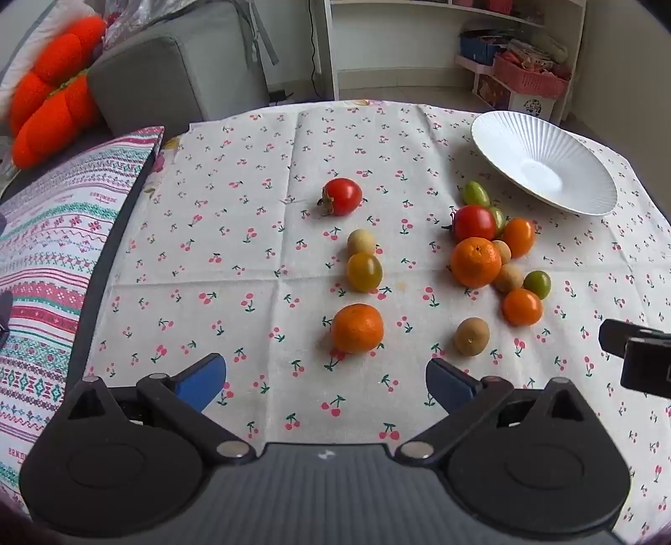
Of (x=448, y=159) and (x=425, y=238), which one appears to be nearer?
(x=425, y=238)

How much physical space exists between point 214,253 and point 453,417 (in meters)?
0.276

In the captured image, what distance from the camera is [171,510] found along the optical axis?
39 mm

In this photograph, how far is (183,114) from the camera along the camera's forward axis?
1.366ft

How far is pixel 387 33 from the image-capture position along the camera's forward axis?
0.978 m

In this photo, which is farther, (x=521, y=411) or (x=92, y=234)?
(x=92, y=234)

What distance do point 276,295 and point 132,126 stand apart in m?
0.433

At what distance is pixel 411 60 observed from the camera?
1.090m

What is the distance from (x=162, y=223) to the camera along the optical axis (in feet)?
1.080

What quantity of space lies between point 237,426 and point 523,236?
0.292m

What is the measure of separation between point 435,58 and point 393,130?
45.28 inches

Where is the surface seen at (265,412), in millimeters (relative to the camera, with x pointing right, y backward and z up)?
(-43, -209, -90)

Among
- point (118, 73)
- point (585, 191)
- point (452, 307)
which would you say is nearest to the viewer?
point (452, 307)

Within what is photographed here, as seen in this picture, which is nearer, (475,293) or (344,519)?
(344,519)

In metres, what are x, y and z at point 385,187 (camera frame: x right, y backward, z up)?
(0.065, -0.323, 0.108)

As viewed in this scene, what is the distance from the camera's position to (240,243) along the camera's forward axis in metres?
0.299

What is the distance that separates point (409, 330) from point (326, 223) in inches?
5.21

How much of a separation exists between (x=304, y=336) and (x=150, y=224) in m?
0.244

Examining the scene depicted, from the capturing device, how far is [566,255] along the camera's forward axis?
25.4cm

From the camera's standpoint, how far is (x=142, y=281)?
0.286 m

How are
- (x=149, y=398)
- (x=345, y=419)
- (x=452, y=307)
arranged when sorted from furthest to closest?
(x=452, y=307), (x=345, y=419), (x=149, y=398)

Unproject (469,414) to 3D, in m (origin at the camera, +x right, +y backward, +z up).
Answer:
(0.038, -0.071, -0.034)

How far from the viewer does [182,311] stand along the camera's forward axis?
0.263 m
